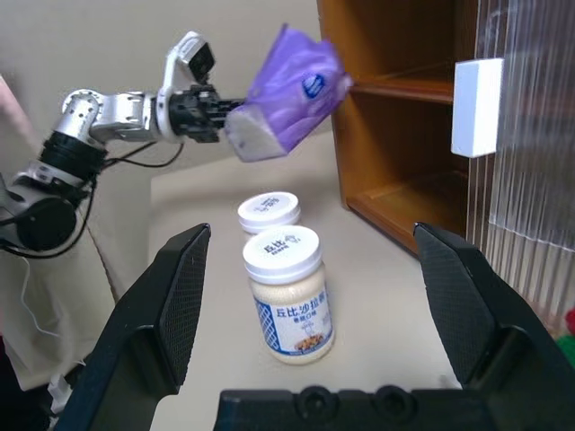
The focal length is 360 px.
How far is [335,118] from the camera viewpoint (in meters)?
0.400

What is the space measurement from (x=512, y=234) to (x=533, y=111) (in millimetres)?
79

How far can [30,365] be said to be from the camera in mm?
1055

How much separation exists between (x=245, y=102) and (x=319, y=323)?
8.12 inches

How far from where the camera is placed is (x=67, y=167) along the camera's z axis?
1.355 feet

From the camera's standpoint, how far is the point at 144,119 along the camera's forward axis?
408 mm

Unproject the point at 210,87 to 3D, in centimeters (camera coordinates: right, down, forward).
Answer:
(-8.4, -14.9, 40.8)

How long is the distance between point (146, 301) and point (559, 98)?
0.707ft

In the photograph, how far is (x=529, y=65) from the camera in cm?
18.9

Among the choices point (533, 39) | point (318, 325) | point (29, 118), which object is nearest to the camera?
point (533, 39)

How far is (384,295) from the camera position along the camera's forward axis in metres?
0.324

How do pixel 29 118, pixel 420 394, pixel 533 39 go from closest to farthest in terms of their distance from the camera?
pixel 420 394 < pixel 533 39 < pixel 29 118

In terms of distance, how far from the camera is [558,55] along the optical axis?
0.175 meters

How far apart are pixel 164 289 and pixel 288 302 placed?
0.171 m

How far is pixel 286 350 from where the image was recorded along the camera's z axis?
0.842ft

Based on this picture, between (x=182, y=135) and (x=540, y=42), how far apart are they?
0.351 meters

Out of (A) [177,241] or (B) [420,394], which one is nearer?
(B) [420,394]

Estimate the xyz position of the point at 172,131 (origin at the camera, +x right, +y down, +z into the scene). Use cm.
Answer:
(-13.1, -10.0, 41.7)

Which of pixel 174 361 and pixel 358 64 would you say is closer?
pixel 174 361

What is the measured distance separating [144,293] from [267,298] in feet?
0.566

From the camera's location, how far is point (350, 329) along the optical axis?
296mm

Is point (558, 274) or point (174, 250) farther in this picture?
point (558, 274)

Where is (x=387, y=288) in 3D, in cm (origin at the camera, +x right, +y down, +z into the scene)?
(9.8, 6.8, 33.1)
